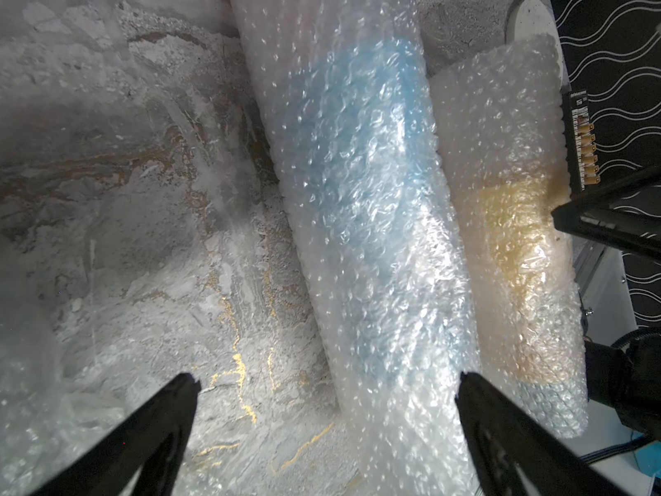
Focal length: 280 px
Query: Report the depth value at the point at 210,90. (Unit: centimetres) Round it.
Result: 16 centimetres
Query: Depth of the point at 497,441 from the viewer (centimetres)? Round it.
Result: 8 centimetres
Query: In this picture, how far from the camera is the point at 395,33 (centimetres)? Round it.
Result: 13 centimetres
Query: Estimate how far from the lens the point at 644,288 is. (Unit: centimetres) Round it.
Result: 51 centimetres
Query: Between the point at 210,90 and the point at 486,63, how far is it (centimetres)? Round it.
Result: 18 centimetres
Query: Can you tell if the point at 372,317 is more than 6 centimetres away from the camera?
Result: yes
